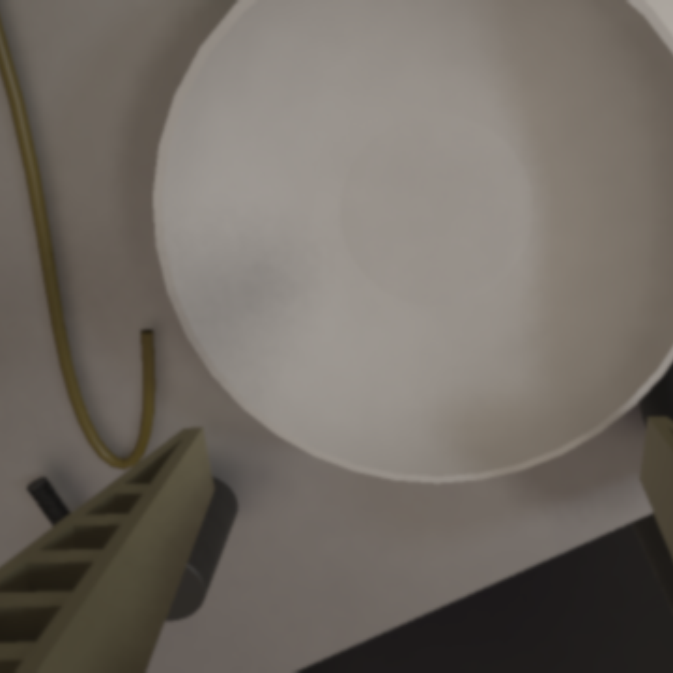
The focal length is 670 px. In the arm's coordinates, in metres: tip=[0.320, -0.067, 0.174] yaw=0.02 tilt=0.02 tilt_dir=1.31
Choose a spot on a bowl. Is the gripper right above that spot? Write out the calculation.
Bowl: at (438, 223)
Where the gripper would land: (419, 231)
Gap right in the image ≈ 0.008 m
Gap up in the image ≈ 0.004 m
Image right, in the arm's axes = (cos(yaw), sin(yaw)) = (cos(0.02), sin(0.02)) = (1.000, 0.020)
Image up, in the arm's axes = (-sin(yaw), cos(yaw)) = (-0.020, 1.000)
Move = gap right · image right + gap up · image up = 0.008 · (1.000, 0.020) + 0.004 · (-0.020, 1.000) = (0.008, 0.004) m
Target = tip + move = (0.320, -0.067) + (0.008, 0.004) = (0.328, -0.063) m
Distance to move = √(0.008² + 0.004²) = 0.009 m
Lined up (within 0.02 m)? 0.009 < 0.02, so yes
